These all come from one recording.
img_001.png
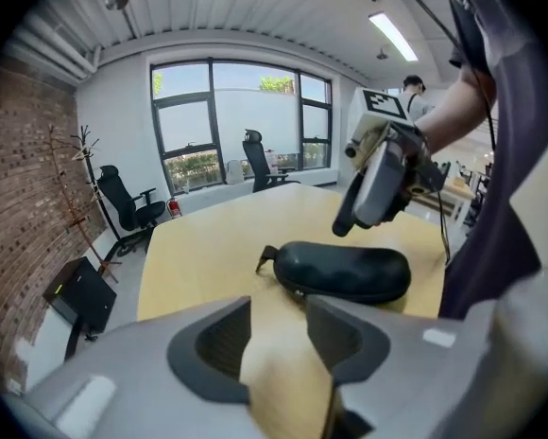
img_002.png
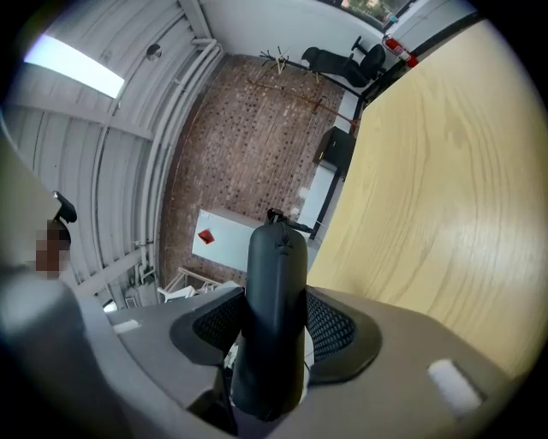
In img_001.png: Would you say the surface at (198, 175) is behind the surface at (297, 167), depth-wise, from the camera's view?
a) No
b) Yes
a
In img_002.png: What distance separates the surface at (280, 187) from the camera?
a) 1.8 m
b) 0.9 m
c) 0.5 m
a
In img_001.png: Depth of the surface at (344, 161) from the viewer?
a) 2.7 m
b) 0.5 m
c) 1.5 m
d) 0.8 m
a
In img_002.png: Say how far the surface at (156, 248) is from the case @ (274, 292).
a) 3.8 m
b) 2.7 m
b
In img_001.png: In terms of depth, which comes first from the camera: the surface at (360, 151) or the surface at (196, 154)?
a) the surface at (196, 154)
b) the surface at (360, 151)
b
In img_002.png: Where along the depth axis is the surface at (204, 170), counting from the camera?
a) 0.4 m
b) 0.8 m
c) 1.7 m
c
